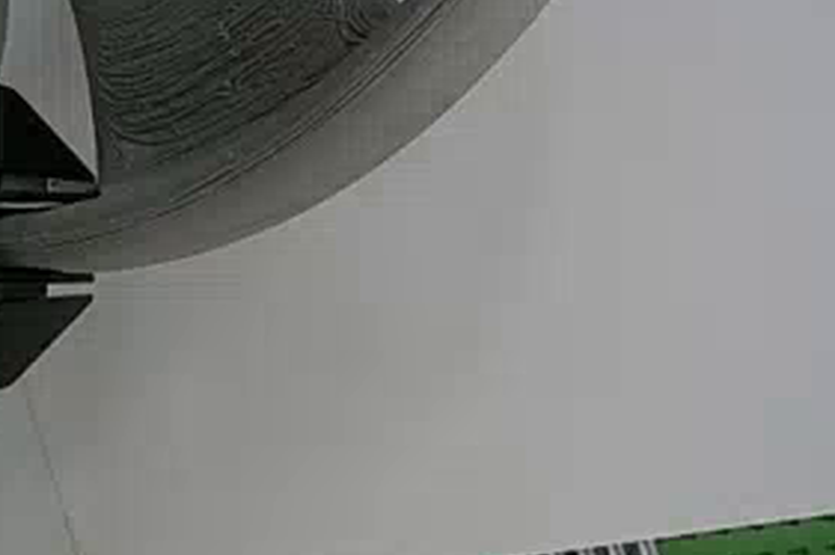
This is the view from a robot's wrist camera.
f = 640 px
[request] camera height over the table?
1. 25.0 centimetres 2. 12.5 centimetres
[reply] 1
